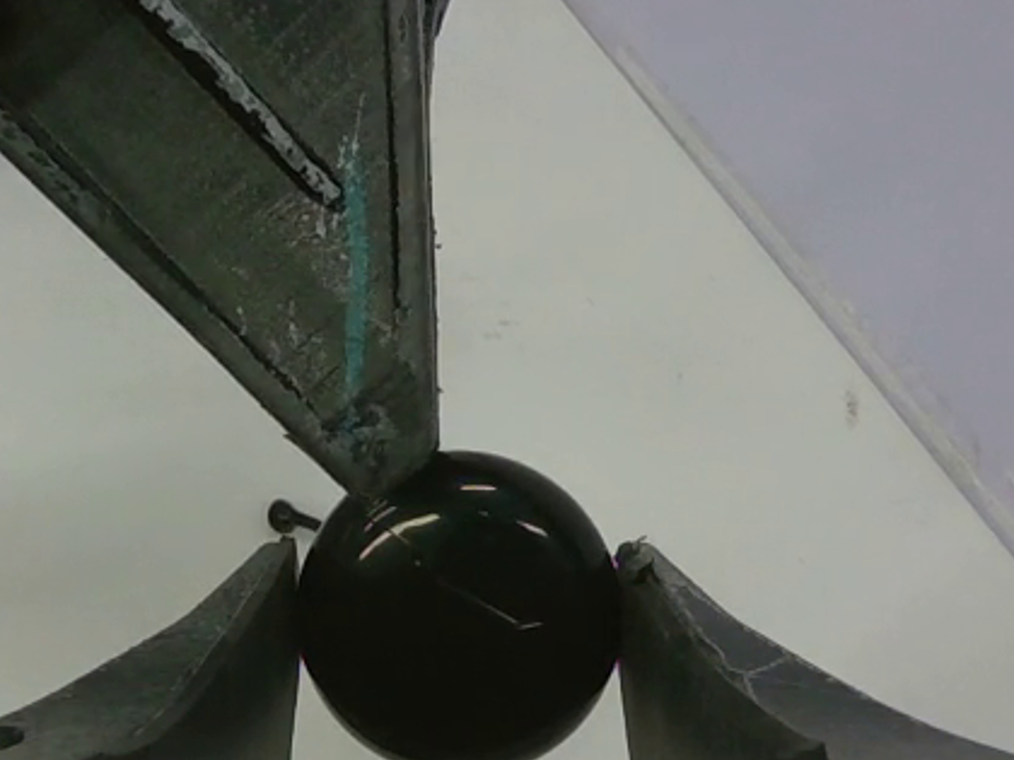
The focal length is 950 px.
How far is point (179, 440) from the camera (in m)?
0.438
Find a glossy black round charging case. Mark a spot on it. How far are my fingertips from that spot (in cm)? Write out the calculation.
Where the fingertips would meet: at (463, 560), depth ≈ 14.9 cm
Glossy black round charging case: at (455, 606), depth ≈ 13.4 cm
Forward = object depth - fingertip depth = 13.4 - 14.9 = -1.5 cm
Right of the fingertips ≈ -0.1 cm
Down from the fingertips ≈ 0.5 cm
Straight-line distance = √(forward² + right² + down²) = √((-1.5)² + (-0.1)² + 0.5²) = 1.6 cm
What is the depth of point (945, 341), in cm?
59.2
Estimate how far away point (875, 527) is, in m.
0.553
